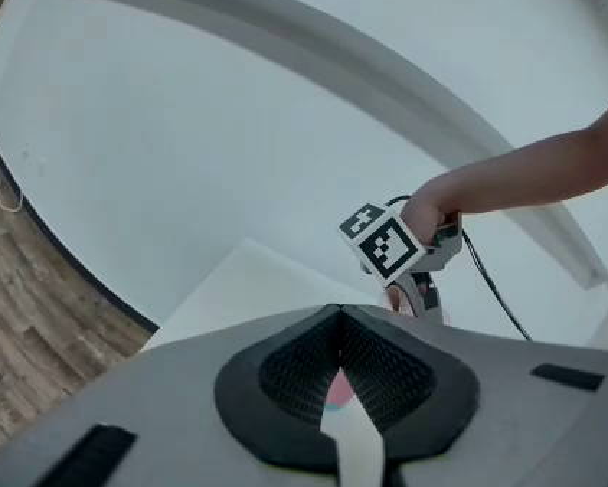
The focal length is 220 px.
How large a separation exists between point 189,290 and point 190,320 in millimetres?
626

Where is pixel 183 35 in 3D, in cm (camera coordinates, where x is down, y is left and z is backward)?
(-79.1, 53.0, -59.3)

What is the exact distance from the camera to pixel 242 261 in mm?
617

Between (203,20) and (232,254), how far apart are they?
910mm

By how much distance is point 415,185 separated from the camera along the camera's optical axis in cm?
70.0

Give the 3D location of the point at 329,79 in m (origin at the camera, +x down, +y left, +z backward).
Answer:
(-0.558, -0.071, -0.613)

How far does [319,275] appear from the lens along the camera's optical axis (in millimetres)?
767

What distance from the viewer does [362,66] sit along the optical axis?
583 millimetres

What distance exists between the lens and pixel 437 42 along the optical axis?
0.405 meters

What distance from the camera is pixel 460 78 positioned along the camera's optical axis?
1.425 feet

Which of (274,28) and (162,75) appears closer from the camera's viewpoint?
(274,28)

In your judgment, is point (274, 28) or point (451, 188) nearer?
point (451, 188)

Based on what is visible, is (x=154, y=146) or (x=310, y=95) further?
(x=154, y=146)

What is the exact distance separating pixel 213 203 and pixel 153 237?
1.098ft

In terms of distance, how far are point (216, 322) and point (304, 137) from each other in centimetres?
60.0

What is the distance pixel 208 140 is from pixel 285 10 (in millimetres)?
531

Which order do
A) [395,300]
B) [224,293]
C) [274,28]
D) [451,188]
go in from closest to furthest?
[451,188]
[395,300]
[224,293]
[274,28]

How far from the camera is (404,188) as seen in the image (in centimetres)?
70.8

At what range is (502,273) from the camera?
2.588 feet

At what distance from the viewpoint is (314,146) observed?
691 mm

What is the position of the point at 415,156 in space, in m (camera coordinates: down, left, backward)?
(-0.305, -0.397, -0.668)

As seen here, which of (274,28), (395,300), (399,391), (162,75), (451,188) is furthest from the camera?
(162,75)

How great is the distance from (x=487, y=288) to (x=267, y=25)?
1.470m
